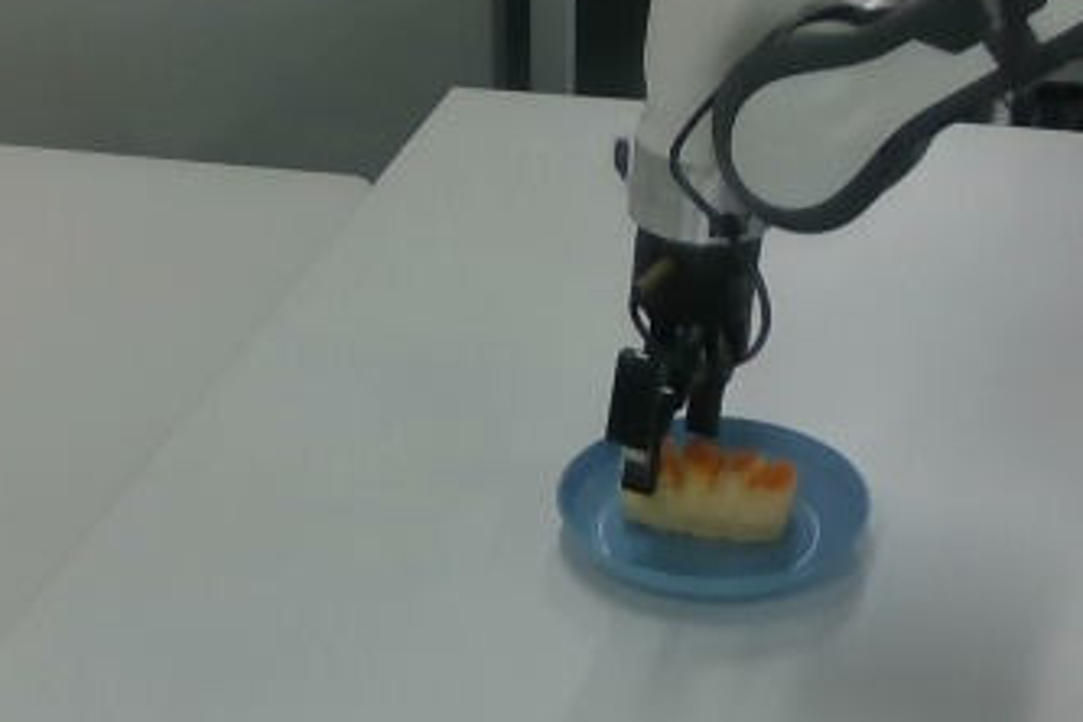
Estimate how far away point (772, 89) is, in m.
0.990
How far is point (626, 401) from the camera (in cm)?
118.9
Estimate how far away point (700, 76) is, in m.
1.090
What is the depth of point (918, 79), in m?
0.958
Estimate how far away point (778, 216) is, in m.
1.026
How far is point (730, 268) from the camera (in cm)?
116.3
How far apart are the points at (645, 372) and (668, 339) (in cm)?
3.1
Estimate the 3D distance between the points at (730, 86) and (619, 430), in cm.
24.5
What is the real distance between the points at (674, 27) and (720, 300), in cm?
16.6
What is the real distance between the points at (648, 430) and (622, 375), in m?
0.037
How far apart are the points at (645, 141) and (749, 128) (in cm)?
15.1
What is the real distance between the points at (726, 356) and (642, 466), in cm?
9.6
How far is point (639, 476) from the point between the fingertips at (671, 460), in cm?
5.9
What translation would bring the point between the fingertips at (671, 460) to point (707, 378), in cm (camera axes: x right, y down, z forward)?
2.5, -5.3, 0.8
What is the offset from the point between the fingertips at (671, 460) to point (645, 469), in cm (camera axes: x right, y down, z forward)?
-2.5, 1.1, -5.5
